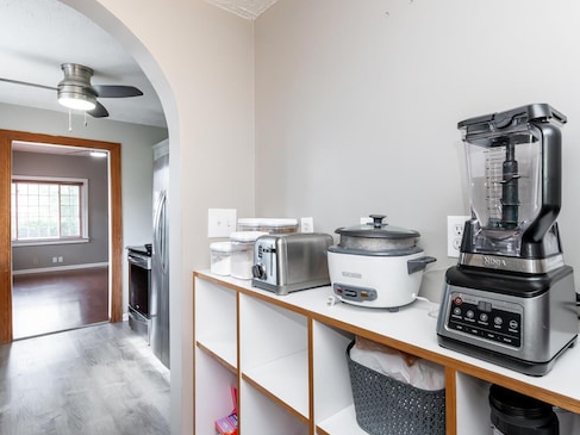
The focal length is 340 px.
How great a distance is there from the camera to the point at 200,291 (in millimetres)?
1620

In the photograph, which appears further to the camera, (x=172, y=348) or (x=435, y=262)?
(x=172, y=348)

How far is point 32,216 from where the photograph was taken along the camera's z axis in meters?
7.79

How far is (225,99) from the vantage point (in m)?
1.78

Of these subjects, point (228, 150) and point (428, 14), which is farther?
point (228, 150)

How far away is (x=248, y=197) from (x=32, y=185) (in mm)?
7696

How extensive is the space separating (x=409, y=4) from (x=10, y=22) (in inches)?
93.3

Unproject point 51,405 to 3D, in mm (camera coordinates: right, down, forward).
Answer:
(-1596, 1271, 2516)

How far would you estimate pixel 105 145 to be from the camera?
4.21m

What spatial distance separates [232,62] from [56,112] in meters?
3.14

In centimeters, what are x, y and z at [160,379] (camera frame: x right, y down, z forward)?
(-102, 128, 286)

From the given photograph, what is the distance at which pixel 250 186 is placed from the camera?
187 cm

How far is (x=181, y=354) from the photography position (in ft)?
5.46

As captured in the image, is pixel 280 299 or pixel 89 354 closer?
pixel 280 299

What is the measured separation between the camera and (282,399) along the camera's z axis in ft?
3.57

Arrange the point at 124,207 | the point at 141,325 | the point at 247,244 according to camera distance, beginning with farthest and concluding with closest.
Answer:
the point at 124,207 > the point at 141,325 > the point at 247,244

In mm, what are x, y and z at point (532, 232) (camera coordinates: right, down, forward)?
(470, 30, 620)

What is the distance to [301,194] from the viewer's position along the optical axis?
1.60 metres

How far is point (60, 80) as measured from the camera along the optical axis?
312cm

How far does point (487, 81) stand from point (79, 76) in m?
2.97

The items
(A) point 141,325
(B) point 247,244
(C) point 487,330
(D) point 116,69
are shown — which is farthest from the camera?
(A) point 141,325

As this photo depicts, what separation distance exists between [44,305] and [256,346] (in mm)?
4937

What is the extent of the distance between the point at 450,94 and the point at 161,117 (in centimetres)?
381
